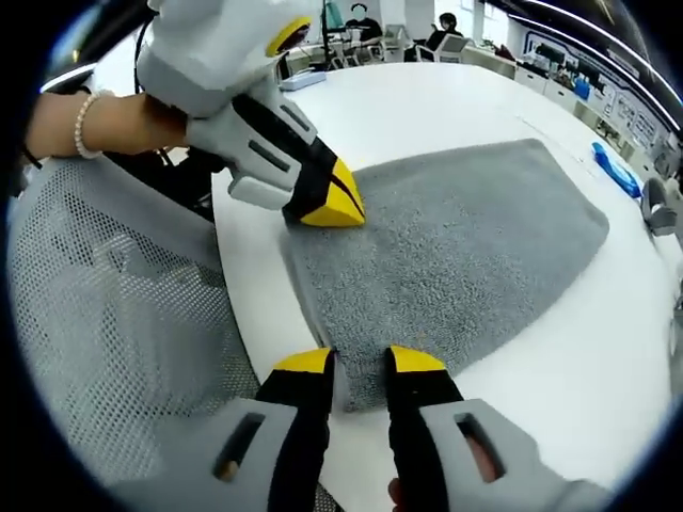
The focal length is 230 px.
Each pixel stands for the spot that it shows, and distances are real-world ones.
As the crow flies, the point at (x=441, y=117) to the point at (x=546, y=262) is 276 millimeters.
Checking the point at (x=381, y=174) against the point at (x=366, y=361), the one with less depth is the point at (x=366, y=361).
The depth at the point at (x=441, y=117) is 301 millimeters.
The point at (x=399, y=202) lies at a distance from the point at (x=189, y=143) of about 162 millimeters.
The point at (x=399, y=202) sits 189 millimeters from the camera.
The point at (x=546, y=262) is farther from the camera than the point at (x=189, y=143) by 66 millimeters.
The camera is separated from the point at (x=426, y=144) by 252 millimeters.
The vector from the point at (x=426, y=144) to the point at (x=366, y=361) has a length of 250 millimeters.
